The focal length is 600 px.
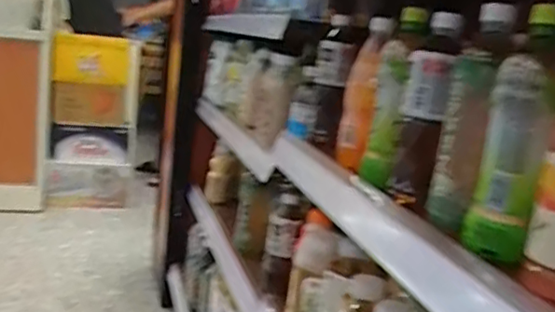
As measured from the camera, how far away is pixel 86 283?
272.4 centimetres

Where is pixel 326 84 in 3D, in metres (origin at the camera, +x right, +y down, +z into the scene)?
(0.085, -0.124, 1.040)

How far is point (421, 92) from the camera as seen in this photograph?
0.65 metres

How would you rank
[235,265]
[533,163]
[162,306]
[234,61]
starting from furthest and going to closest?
[162,306], [234,61], [235,265], [533,163]

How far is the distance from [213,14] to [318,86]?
96.3 centimetres

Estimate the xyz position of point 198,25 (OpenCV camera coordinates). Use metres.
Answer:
(-0.249, -0.411, 1.897)

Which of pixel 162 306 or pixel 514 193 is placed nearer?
pixel 514 193

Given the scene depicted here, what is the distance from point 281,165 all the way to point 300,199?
117 mm

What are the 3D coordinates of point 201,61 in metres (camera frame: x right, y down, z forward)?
(-0.264, -0.325, 2.083)

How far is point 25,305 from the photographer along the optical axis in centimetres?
247.6

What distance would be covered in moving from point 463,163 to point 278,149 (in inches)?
21.11

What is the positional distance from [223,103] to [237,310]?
711mm

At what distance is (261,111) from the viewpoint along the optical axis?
1391mm

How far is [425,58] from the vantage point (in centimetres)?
64.8

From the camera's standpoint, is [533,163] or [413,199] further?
[413,199]

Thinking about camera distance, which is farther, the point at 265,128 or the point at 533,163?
the point at 265,128

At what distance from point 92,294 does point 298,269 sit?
6.482 ft

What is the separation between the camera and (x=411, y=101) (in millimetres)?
665

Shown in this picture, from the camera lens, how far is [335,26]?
101.5cm

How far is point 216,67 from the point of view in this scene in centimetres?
191.3

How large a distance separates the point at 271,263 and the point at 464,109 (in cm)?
69.5

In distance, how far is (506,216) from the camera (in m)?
0.51

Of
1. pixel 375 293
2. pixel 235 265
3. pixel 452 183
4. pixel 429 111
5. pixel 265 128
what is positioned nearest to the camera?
pixel 452 183
